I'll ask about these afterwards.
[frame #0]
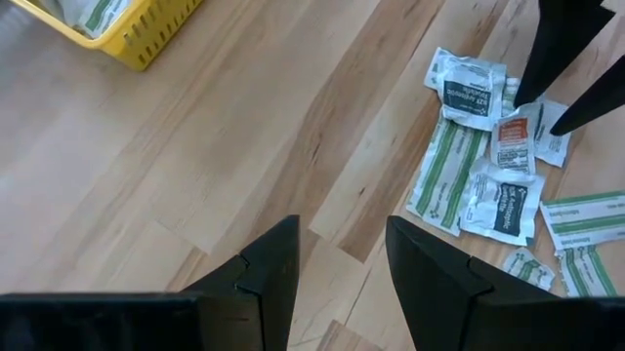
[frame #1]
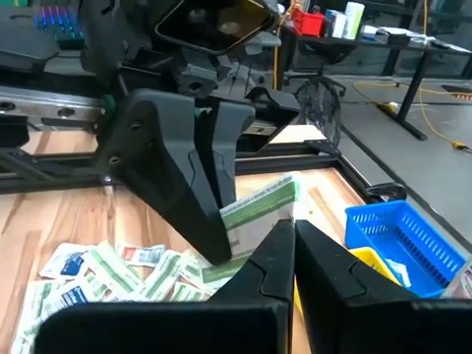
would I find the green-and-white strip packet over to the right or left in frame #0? right
